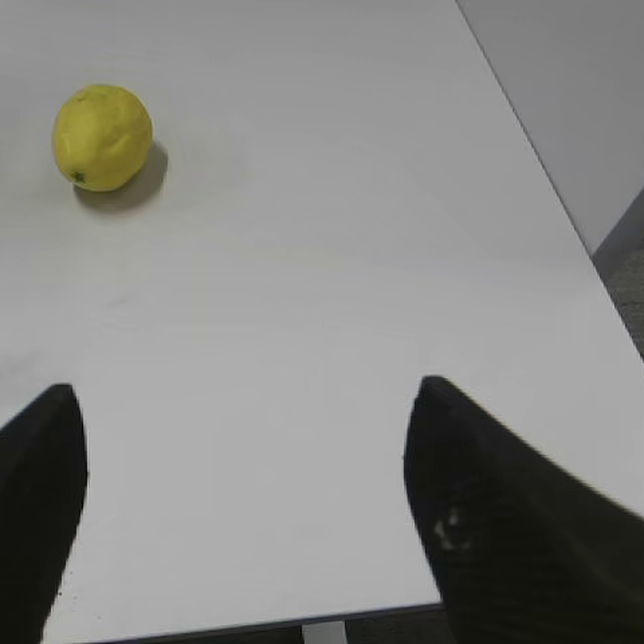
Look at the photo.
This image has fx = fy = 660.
Can you estimate how wide the lemon actually is (centimeters)?
Answer:
6.2
Distance of the lemon from the lens (centimeters)?
Answer:
39.1
